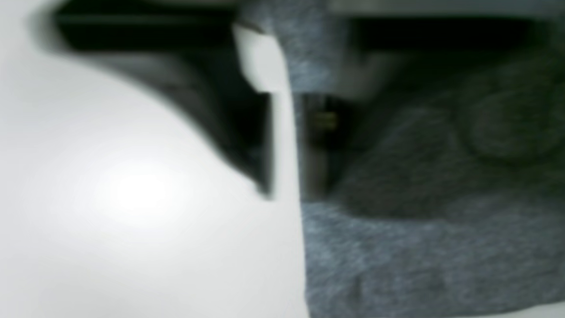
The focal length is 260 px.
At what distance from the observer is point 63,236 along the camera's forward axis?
174mm

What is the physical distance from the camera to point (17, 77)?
209 millimetres

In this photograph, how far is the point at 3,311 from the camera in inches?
6.62

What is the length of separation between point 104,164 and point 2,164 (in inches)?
3.22

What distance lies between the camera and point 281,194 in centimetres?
16.4

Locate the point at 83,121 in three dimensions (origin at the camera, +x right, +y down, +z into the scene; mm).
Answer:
(-139, -26, 193)

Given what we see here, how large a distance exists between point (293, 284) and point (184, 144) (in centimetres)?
11.3

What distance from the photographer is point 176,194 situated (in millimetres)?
172

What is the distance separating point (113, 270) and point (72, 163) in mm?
78

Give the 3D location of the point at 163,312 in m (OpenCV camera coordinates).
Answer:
(-0.069, 0.089, 0.156)

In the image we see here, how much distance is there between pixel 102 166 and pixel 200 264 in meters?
0.095

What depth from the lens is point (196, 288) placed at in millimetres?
157

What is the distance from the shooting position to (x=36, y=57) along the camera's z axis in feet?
0.694

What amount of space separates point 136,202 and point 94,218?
28 mm

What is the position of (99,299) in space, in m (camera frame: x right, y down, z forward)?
(-0.109, 0.084, 0.162)

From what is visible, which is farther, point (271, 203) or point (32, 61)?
point (32, 61)

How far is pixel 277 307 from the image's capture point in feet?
0.488

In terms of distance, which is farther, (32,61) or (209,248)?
(32,61)

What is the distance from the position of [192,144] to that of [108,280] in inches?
3.74

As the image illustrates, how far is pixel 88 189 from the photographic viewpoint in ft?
0.589
